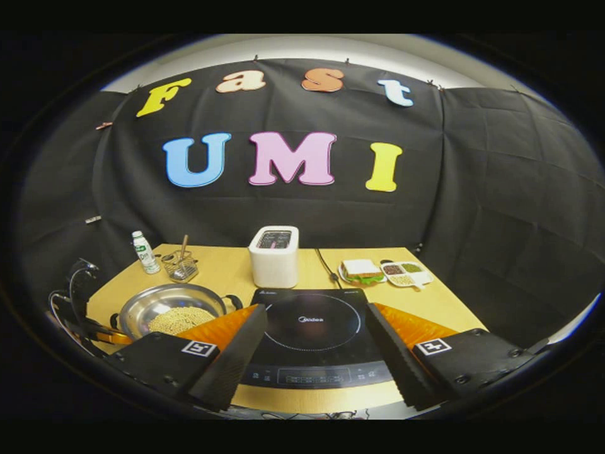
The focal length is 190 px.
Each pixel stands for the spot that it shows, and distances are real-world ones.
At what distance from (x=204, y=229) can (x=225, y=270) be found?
0.35 m

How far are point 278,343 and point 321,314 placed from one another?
0.12 m

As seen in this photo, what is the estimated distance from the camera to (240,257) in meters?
0.73

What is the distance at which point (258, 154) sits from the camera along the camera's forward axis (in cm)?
74.4

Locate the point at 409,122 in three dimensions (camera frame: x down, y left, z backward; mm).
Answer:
(-627, -519, -686)

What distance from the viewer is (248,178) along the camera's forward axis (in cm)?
78.1

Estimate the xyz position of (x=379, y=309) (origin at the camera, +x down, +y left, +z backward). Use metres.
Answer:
(0.069, -0.057, -0.122)

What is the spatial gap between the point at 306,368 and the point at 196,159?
92.8 centimetres

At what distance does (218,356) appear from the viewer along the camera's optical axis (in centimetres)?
6.3

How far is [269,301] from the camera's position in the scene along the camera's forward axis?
399 millimetres

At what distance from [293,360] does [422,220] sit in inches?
39.18

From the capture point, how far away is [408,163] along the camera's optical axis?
2.546 feet

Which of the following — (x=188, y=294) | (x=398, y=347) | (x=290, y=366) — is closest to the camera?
(x=398, y=347)

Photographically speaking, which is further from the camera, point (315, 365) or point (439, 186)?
point (439, 186)

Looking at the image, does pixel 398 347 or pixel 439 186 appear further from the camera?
pixel 439 186

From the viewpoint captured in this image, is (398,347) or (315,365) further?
(315,365)

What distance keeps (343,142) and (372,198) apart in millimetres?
324

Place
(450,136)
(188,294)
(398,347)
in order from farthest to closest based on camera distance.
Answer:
(450,136)
(188,294)
(398,347)

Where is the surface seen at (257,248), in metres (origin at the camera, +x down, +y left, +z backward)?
(0.060, 0.112, -0.464)

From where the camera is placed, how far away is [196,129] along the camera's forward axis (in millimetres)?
644

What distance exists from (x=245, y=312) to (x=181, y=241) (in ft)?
3.11

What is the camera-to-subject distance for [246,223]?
857 millimetres

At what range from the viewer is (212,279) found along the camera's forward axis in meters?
0.57
